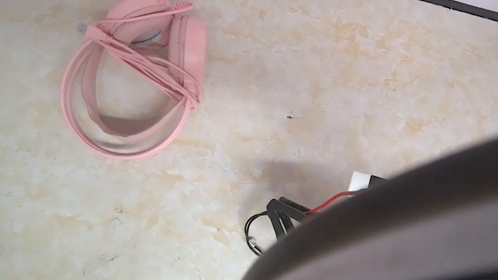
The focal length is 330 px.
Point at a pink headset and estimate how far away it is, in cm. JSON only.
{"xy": [143, 14], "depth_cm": 42.5}
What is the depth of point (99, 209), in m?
0.444
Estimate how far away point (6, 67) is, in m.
0.459
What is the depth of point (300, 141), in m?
0.540
